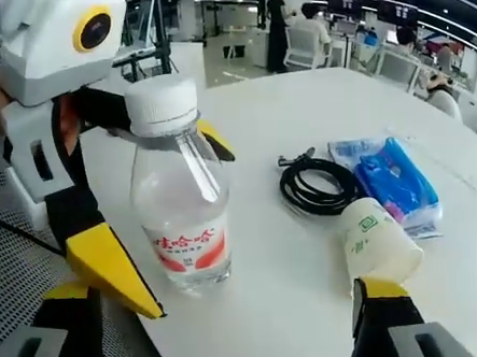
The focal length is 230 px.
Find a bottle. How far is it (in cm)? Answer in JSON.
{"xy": [181, 193], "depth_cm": 10.7}
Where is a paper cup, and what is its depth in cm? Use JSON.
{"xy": [381, 252], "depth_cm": 14.3}
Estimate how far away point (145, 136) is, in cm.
9.4
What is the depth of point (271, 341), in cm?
15.2
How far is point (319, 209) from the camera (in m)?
0.24
